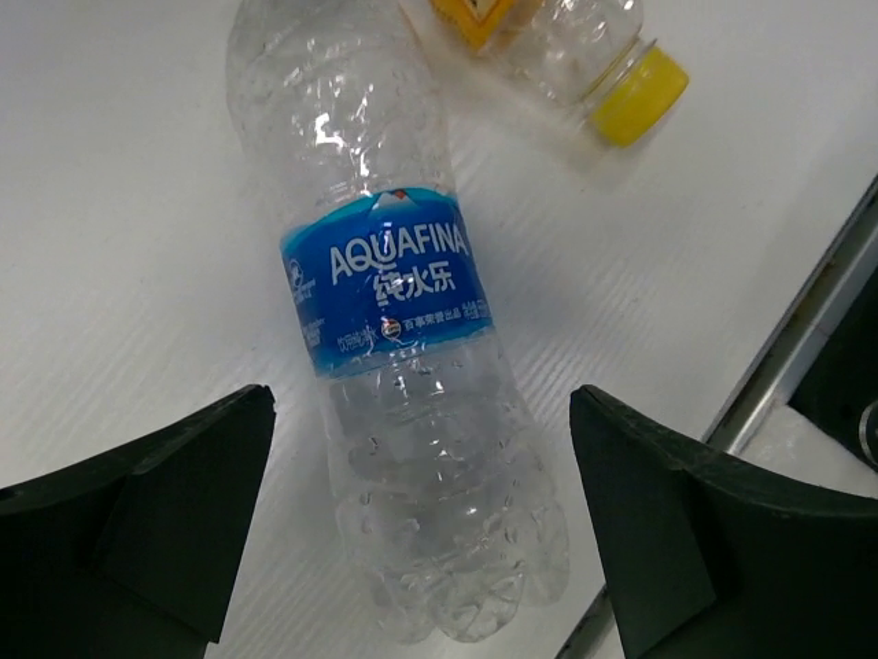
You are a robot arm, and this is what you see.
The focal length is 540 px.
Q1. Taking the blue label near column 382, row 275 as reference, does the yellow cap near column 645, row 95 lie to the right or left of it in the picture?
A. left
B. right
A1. B

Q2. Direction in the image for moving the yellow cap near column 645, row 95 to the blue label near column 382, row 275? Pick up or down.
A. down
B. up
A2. A

